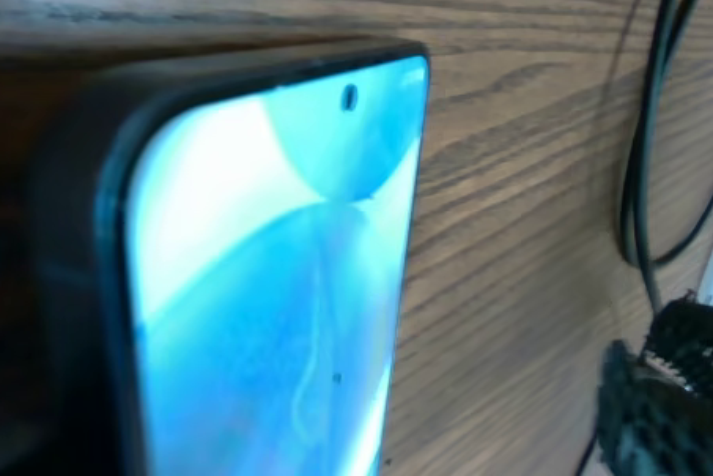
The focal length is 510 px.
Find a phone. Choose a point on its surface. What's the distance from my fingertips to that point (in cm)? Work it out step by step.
Where the fingertips would meet: pixel (417, 374), depth ≈ 9.5 cm
Phone: pixel (222, 189), depth ≈ 6.2 cm
Forward = object depth - fingertip depth = 6.2 - 9.5 = -3.3 cm
Right of the fingertips ≈ -2.3 cm
Down from the fingertips ≈ -3.4 cm
Distance = sqrt(forward^2 + right^2 + down^2) = sqrt((-3.3)^2 + (-2.3)^2 + (-3.4)^2) = 5.3 cm
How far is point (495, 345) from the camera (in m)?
0.177
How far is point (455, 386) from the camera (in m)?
0.168
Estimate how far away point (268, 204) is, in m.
0.068
